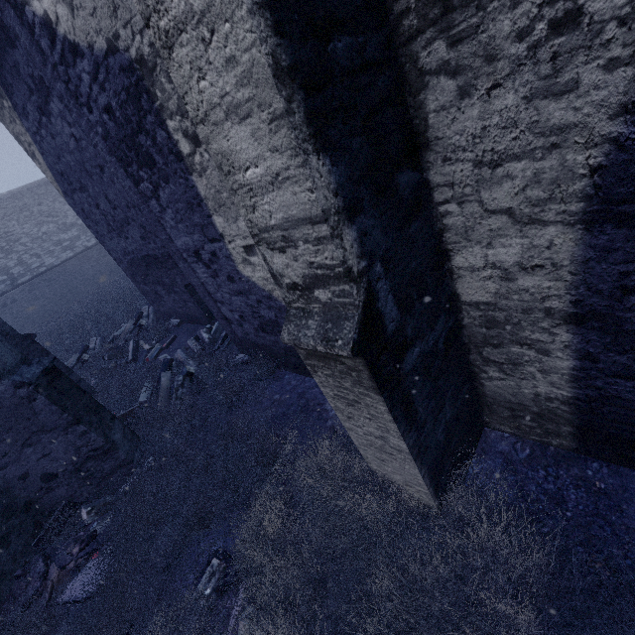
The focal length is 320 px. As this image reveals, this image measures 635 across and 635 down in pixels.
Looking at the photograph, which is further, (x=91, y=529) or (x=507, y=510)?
(x=91, y=529)

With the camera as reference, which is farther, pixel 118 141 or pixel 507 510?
pixel 118 141

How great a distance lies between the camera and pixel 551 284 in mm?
2082

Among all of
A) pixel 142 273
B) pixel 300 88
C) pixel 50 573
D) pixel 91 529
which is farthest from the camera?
pixel 142 273

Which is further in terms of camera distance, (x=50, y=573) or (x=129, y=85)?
(x=50, y=573)

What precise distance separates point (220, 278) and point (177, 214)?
107 cm

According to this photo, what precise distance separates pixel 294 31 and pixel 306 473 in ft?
12.3

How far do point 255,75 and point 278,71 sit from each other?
10cm

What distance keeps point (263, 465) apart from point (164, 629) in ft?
5.38

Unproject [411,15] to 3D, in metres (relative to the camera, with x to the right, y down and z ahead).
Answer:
(0.48, -1.56, 1.64)

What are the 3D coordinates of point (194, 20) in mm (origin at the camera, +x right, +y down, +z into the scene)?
(-487, -1182, 1263)

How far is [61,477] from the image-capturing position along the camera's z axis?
4.52 metres

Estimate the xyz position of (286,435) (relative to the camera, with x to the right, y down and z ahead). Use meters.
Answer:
(-0.43, 1.62, 4.38)

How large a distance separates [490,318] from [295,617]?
9.20 ft

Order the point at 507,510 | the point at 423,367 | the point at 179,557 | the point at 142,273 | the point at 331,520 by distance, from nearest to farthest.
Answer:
the point at 423,367 → the point at 507,510 → the point at 331,520 → the point at 179,557 → the point at 142,273

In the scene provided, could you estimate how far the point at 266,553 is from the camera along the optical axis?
2.98m

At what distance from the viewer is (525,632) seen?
6.40 feet

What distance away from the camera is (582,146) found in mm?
1575

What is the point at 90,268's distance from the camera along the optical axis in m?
25.3

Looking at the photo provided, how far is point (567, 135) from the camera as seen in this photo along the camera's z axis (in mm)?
1584

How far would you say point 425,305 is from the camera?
7.45 feet

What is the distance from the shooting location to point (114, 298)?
16.2 meters

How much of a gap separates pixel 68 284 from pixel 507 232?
30310mm
